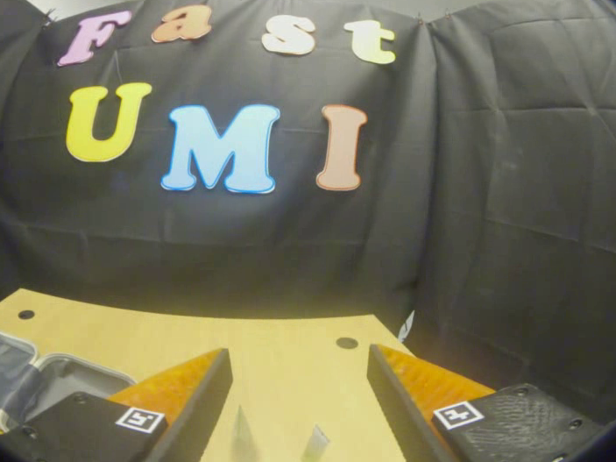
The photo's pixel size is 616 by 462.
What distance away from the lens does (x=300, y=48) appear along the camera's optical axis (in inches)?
29.21

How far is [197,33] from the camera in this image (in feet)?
2.182

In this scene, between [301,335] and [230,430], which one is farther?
[301,335]

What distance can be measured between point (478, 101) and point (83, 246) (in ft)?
4.531

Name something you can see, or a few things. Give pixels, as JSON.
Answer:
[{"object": "tubes", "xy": [243, 436]}]

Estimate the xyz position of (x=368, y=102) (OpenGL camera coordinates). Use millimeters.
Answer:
(203, 479, -815)

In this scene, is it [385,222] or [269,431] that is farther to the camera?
[385,222]

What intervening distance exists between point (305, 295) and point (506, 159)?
0.778m

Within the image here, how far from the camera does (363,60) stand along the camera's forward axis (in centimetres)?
78.5

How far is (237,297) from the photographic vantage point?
823 millimetres

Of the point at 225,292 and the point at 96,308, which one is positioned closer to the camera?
the point at 96,308

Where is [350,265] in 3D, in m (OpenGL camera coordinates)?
(0.140, -0.126, -0.894)

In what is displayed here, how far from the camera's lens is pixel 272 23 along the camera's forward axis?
70.5 centimetres

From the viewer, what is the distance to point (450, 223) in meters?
0.799

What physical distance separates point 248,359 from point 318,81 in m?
0.903

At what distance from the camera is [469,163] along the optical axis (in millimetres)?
734

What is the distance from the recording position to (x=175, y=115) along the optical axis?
0.711m

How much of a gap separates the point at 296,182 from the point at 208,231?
1.005ft
